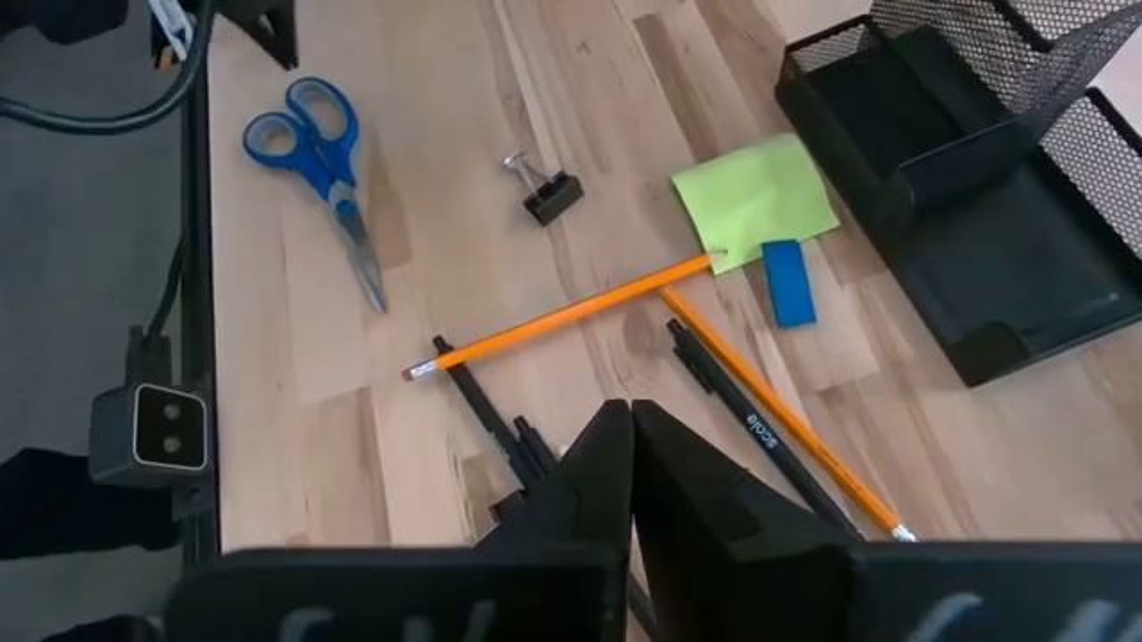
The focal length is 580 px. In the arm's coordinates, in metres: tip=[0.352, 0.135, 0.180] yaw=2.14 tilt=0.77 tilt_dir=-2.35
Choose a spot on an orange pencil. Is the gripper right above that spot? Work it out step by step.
Orange pencil: pixel (794, 425)
Where the gripper would land: (685, 506)
Offset right in the image ≈ 0.055 m
Offset up in the image ≈ 0.037 m
Image right, in the arm's axes = (cos(yaw), sin(yaw)) = (cos(2.14), sin(2.14)) = (-0.539, 0.842)
Image up, in the arm's axes = (-sin(yaw), cos(yaw)) = (-0.842, -0.539)
Move = offset right × image right + offset up × image up = 0.055 × (-0.539, 0.842) + 0.037 × (-0.842, -0.539) = (-0.061, 0.026) m
Target = tip + move = (0.352, 0.135) + (-0.061, 0.026) = (0.291, 0.161) m
Distance to move = √((-0.061)² + 0.026²) = 0.066 m
Lined up (within 0.02 m)? 0.066 ≥ 0.02, so no
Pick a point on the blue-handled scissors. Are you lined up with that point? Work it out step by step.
Blue-handled scissors: pixel (304, 143)
Where the gripper would land: (685, 506)
Offset right in the image ≈ -0.241 m
Offset up in the image ≈ 0.236 m
Image right, in the arm's axes = (cos(yaw), sin(yaw)) = (cos(2.14), sin(2.14)) = (-0.539, 0.842)
Image up, in the arm's axes = (-sin(yaw), cos(yaw)) = (-0.842, -0.539)
Move = offset right × image right + offset up × image up = -0.241 × (-0.539, 0.842) + 0.236 × (-0.842, -0.539) = (-0.069, -0.330) m
Target = tip + move = (0.352, 0.135) + (-0.069, -0.330) = (0.283, -0.195) m
Distance to move = √((-0.069)² + (-0.330)²) = 0.337 m
Lined up (within 0.02 m)? 0.337 ≥ 0.02, so no
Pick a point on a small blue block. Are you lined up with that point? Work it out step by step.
Small blue block: pixel (791, 295)
Where the gripper would land: (685, 506)
Offset right in the image ≈ 0.062 m
Offset up in the image ≈ 0.105 m
Image right, in the arm's axes = (cos(yaw), sin(yaw)) = (cos(2.14), sin(2.14)) = (-0.539, 0.842)
Image up, in the arm's axes = (-sin(yaw), cos(yaw)) = (-0.842, -0.539)
Move = offset right × image right + offset up × image up = 0.062 × (-0.539, 0.842) + 0.105 × (-0.842, -0.539) = (-0.122, -0.004) m
Target = tip + move = (0.352, 0.135) + (-0.122, -0.004) = (0.230, 0.131) m
Distance to move = √((-0.122)² + (-0.004)²) = 0.122 m
Lined up (within 0.02 m)? 0.122 ≥ 0.02, so no
